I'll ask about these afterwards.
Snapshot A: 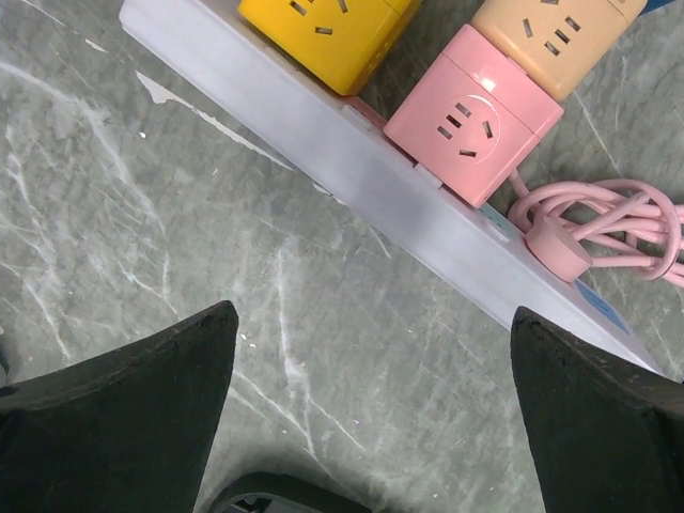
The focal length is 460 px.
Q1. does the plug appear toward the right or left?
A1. Right.

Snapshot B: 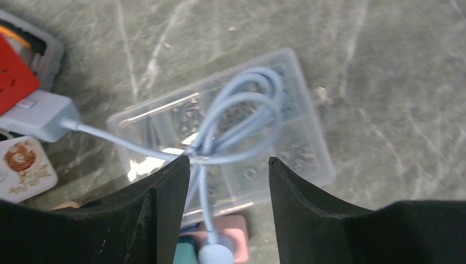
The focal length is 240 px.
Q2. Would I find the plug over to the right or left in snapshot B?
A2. Left.

